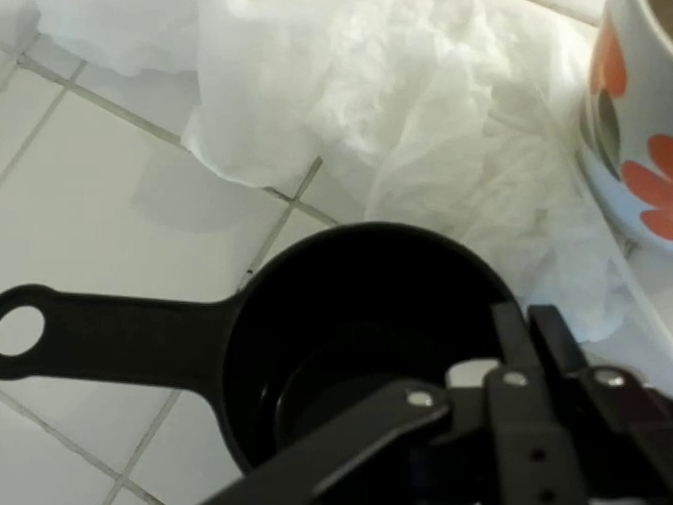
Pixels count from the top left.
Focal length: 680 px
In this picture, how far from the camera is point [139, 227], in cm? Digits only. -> 27.3
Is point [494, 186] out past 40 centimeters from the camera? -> no
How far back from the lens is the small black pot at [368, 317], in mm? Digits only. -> 223
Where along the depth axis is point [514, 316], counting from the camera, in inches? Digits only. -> 6.1
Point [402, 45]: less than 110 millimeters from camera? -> no
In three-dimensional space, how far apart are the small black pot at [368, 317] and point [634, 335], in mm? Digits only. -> 85
